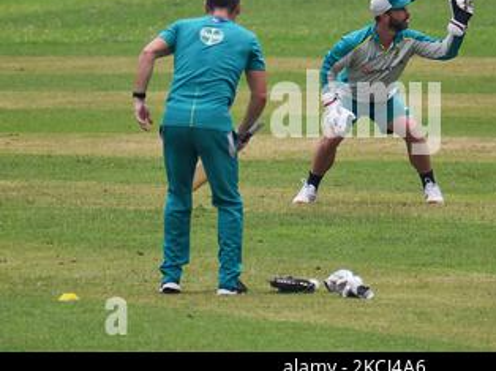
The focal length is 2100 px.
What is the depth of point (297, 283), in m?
13.578
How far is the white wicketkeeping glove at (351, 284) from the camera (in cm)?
1347.7
